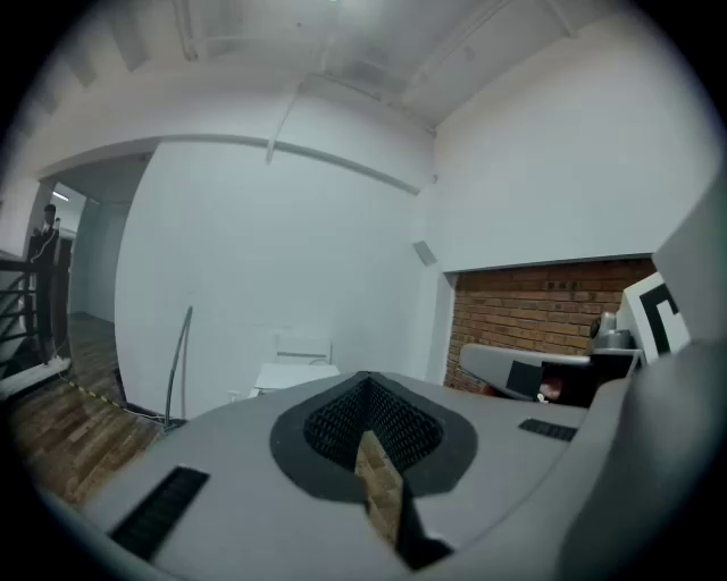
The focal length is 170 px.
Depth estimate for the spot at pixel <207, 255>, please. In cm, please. 80 cm from the camera.
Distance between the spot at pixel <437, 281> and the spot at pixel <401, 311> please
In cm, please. approx 36 cm
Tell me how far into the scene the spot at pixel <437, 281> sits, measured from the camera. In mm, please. Its depth is about 1267 mm.
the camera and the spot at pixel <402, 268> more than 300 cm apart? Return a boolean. false
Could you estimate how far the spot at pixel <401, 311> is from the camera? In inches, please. The camera is 51 in from the spot at pixel <401, 311>.
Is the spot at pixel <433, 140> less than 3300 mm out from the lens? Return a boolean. true
